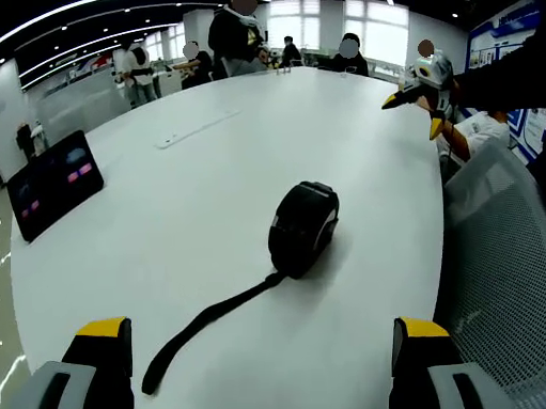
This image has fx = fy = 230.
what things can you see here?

white table, black strapped device, dark screen, mesh chair, people, windows, gripper fingers

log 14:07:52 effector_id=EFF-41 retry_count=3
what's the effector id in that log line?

the effector id is EFF-41.

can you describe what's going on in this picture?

a black device with a strap sits on a big white table, with gripper fingers with yellow parts showing at the bottom edge. a dark tablet-like screen is on the left and a grey mesh chair is on the right. several people are around the far side of the room, near bright windows.

please estimate depth for the strap at (214,311)

0.194 meters

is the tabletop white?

yes, the tabletop is white.

